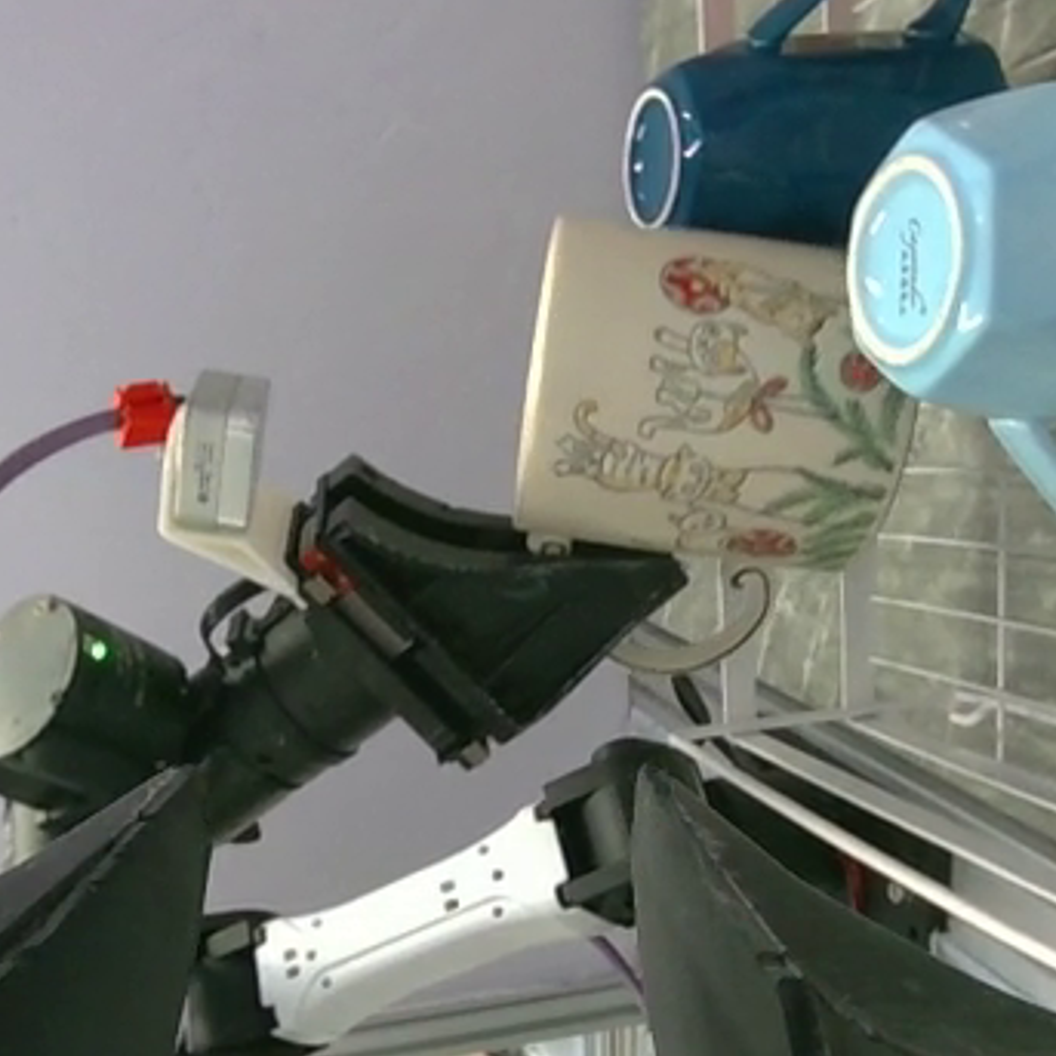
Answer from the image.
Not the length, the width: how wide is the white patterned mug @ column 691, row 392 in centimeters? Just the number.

11.5

